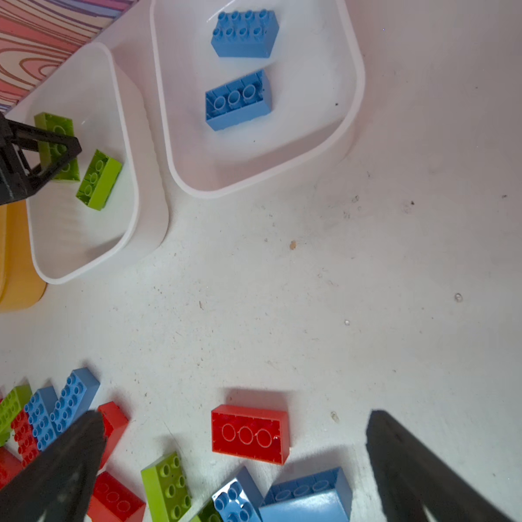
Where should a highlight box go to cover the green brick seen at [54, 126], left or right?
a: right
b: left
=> b: left
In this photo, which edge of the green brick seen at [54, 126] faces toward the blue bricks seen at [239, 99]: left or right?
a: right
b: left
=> a: right
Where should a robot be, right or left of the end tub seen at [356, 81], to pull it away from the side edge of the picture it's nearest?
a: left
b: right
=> a: left
